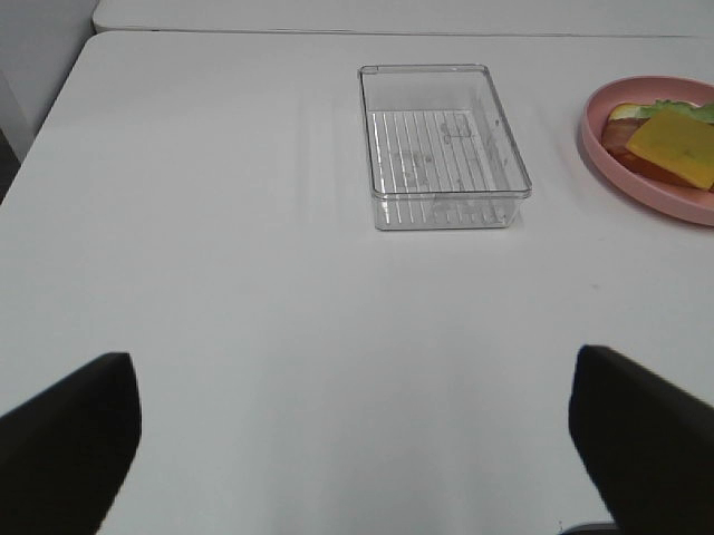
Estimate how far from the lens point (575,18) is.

Looks like 29.2 in.

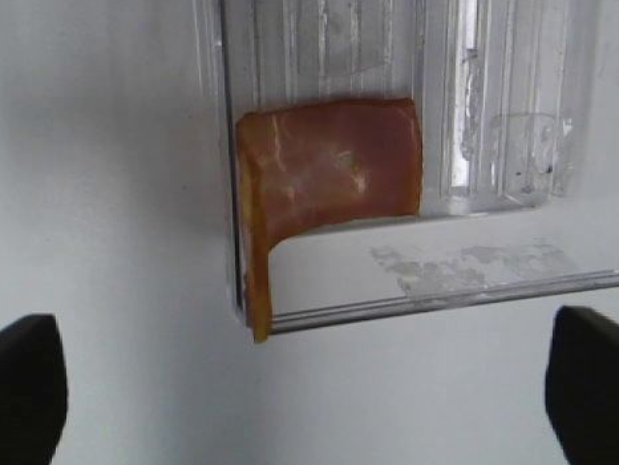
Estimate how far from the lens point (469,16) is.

Looks like 8.4 in.

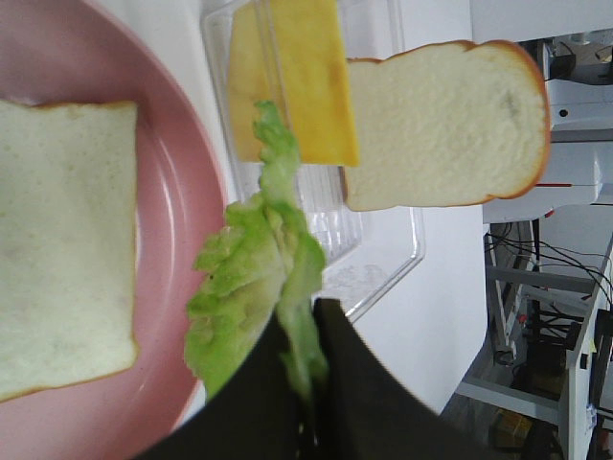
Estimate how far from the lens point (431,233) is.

Looks like 19.6 in.

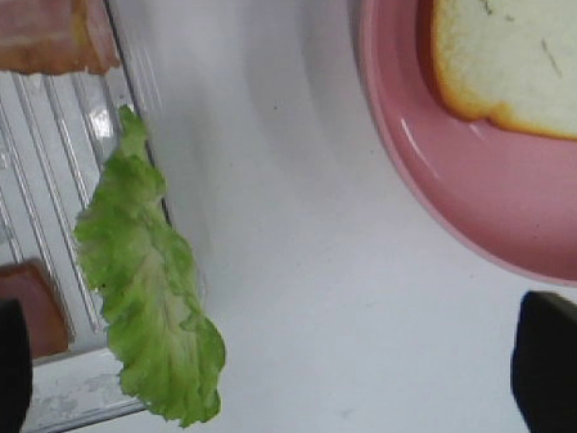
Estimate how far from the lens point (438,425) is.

Looks like 12.5 in.

